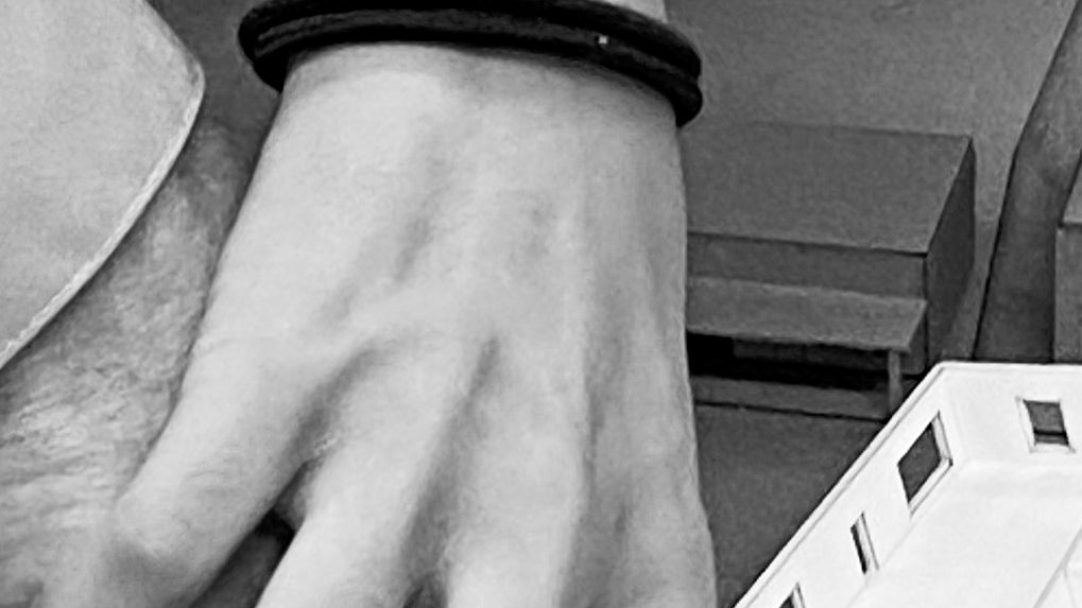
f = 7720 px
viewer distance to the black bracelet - 42.4 inches
